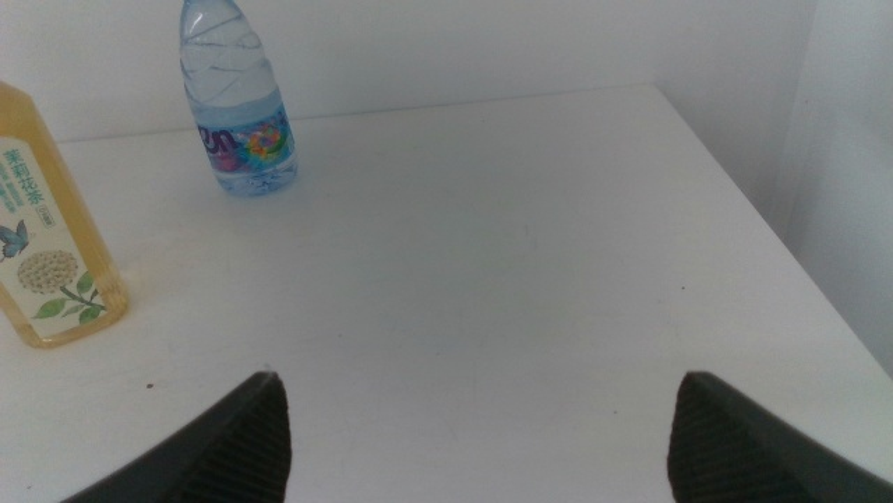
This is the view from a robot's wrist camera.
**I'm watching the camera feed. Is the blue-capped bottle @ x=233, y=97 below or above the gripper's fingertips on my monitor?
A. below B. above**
B

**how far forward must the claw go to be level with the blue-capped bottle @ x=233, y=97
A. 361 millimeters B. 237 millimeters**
A

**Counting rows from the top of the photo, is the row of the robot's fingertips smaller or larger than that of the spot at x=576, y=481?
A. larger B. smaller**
B

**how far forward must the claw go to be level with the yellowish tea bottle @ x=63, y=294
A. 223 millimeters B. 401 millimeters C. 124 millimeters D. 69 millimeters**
A

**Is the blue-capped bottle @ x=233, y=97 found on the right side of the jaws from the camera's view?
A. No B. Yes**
A

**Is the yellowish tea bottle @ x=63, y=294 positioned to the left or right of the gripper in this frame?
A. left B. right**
A

